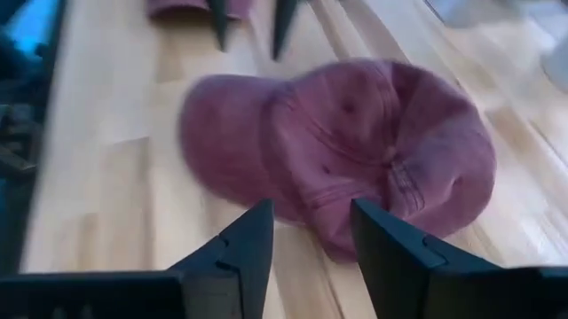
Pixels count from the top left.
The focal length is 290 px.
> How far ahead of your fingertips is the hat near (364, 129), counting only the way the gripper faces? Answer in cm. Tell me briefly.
14.6 cm along the approach axis.
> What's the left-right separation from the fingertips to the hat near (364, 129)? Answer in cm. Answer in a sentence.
That's 5.5 cm right.
